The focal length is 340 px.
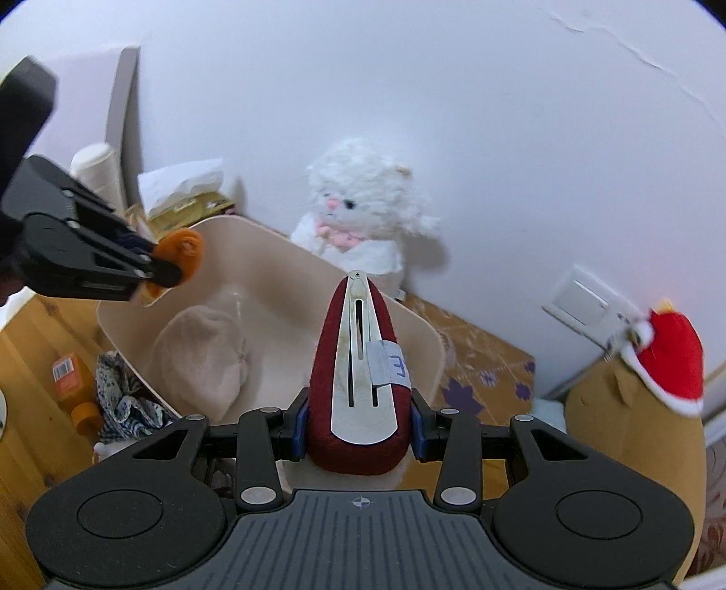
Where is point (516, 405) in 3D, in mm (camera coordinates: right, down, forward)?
(212, 124, 429)

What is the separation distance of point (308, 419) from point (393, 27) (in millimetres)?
380

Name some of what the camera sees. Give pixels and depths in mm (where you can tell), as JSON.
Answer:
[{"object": "red hat", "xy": [675, 357]}, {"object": "metal snap plate", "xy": [359, 359], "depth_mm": 125}, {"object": "orange bottle", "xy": [72, 386]}]

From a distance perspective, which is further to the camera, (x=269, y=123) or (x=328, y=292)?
(x=269, y=123)

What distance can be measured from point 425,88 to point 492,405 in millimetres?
401

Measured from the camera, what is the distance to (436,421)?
10.1cm

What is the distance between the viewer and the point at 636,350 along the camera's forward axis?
0.339 meters

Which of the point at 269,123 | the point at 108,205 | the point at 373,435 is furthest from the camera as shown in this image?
the point at 269,123

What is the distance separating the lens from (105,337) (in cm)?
33.1

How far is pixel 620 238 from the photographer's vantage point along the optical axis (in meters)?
0.326

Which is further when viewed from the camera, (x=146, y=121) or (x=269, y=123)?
(x=146, y=121)

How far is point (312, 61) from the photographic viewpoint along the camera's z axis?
1.057ft

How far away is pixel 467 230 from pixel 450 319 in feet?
0.480

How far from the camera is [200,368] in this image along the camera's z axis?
0.296 meters

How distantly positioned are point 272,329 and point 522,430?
0.353 m

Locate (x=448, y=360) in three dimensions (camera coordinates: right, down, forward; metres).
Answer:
(0.115, 0.059, 0.450)

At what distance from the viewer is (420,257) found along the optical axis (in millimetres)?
466

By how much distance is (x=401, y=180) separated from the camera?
32.5 cm
